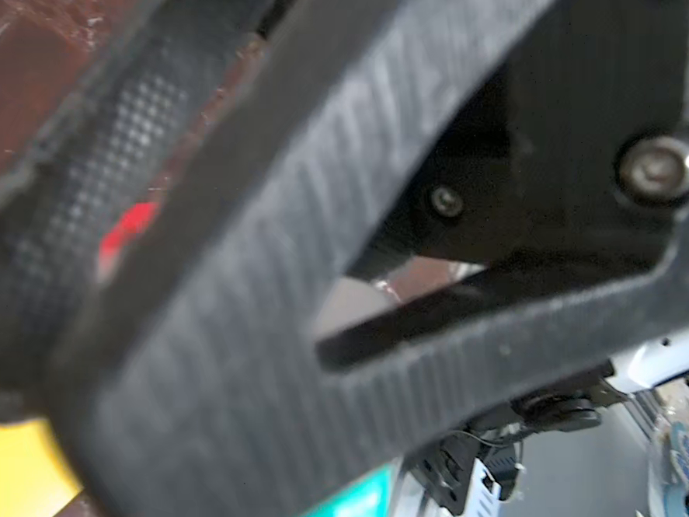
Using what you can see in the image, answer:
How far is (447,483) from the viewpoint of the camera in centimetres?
44.0

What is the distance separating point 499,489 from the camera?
50.8 cm

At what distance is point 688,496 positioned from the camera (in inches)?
29.95

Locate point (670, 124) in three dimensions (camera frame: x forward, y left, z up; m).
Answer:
(0.059, -0.034, 0.013)

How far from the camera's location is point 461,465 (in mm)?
446

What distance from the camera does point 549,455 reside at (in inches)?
23.56

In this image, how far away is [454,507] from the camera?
44.1cm

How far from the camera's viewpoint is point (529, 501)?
0.536m

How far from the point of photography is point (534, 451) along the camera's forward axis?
579 millimetres

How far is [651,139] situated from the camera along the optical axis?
0.199 feet

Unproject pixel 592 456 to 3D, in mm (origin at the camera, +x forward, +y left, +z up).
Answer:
(675, -303, -231)

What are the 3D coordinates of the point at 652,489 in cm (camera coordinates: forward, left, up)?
(75.7, -41.9, -29.9)
